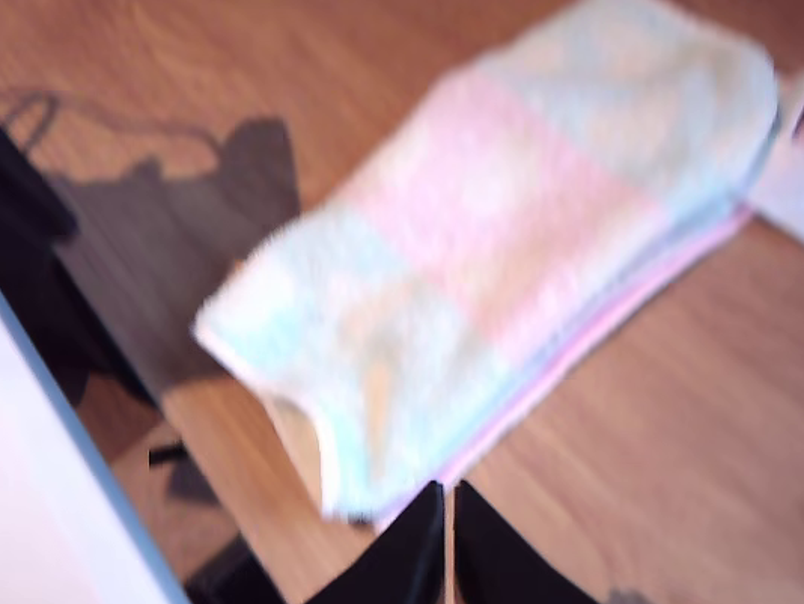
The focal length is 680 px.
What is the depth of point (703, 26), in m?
0.29
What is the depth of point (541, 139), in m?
0.27
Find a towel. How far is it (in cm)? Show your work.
Location: (569, 167)
Edge pixels: (279, 429), (726, 32)
Apparent size = sqrt((726 - 279)^2 + (429 - 32)^2) = 598 px
Real size ≈ 24.3 cm
Depth = focal length * real size / apparent size = 680 * 24.3 / 598 = 27.6 cm
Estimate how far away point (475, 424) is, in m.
0.25
